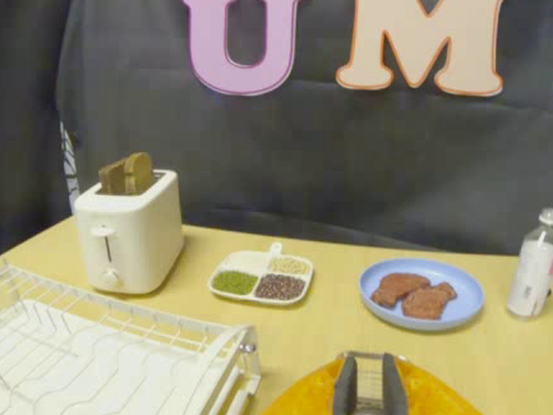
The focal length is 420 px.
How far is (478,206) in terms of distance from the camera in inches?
33.07

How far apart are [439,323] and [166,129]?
790mm

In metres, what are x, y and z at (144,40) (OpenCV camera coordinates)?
(-0.346, -0.459, 0.925)

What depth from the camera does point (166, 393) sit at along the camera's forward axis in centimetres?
43.2

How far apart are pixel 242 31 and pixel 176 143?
34.2 centimetres

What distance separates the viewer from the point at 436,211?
2.880 ft

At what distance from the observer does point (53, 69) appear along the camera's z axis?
0.957 metres

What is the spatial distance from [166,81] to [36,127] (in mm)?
393

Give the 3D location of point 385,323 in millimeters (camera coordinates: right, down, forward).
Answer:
(154, 199, 584)

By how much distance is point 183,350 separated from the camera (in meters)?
0.513

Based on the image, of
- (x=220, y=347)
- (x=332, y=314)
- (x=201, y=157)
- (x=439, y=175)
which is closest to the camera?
(x=220, y=347)

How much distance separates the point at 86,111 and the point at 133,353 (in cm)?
80.9

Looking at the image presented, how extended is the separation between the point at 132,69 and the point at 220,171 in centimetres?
37.9

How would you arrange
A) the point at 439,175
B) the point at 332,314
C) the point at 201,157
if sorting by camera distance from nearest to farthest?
the point at 332,314
the point at 439,175
the point at 201,157

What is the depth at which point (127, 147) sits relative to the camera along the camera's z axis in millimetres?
1042

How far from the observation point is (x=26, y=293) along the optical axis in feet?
2.028

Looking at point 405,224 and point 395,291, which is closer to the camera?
point 395,291

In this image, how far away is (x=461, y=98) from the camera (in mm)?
781

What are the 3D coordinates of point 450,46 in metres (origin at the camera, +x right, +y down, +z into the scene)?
(0.344, -0.387, 0.752)

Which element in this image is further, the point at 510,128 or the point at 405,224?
the point at 405,224

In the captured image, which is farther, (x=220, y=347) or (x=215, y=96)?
(x=215, y=96)

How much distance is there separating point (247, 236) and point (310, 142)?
273 mm

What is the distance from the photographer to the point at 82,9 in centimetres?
92.1
